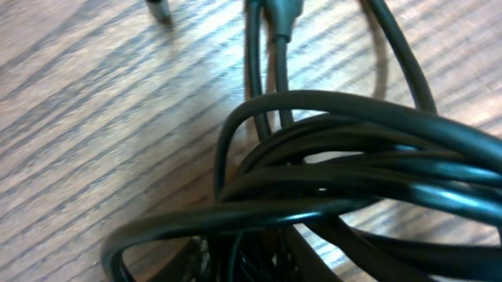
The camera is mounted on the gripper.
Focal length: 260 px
how far should the hand go to the side and up or down to be in front of the small connector at pixel <281, 19>
Measure in millimetres. Roughly is fine.
Right 12 millimetres; up 72 millimetres
How far does the TCP still need to travel forward to reach the level of the small connector at pixel <281, 19>? Measure in millimetres. Roughly is fine.
36 millimetres
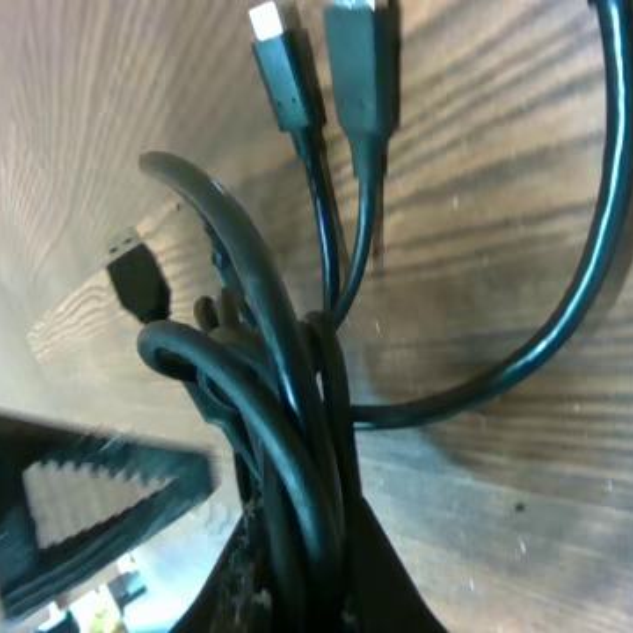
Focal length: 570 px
how far should the hand go to the side and up or down to be in front of the small connector at pixel <276, 46>
Measure in millimetres. Roughly is fine.
Left 13 millimetres; up 73 millimetres
How far does the TCP still need to travel forward to reach the level of the small connector at pixel <276, 46>? Measure in millimetres. Roughly is fine.
77 millimetres
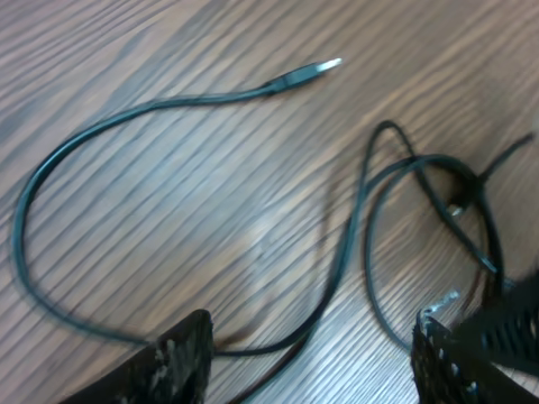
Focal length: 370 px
how far should the hand go to the side and up or down to be in front of the small connector at pixel <310, 72>
Measure in millimetres. Roughly is fine.
Left 4 millimetres; up 45 millimetres
How far does the TCP still need to travel forward to reach the level of the small connector at pixel <310, 72>? Measure in millimetres. Roughly is fine.
173 millimetres
